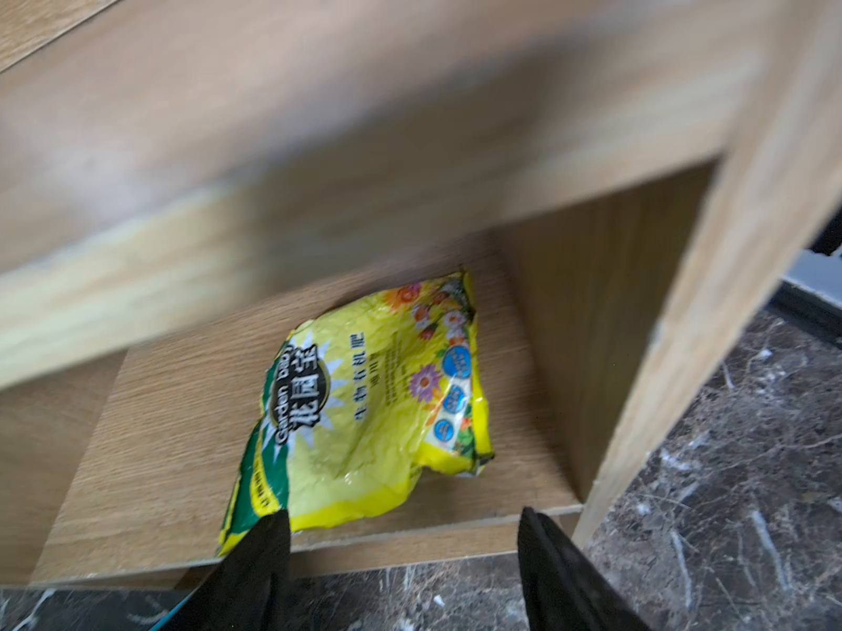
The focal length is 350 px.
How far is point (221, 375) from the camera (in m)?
0.24
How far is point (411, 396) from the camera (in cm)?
14.4
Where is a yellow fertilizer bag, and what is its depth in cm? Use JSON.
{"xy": [373, 406], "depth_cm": 15.1}
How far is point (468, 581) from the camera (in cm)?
27.7
